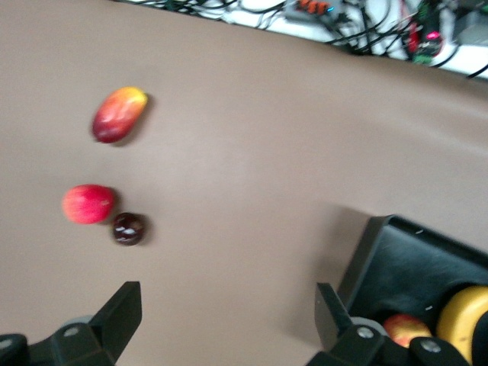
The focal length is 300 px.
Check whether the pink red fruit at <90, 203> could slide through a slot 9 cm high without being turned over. Yes
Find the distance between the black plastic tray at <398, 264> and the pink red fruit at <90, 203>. About 54.3 cm.
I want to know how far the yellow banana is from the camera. Around 45.4 cm.
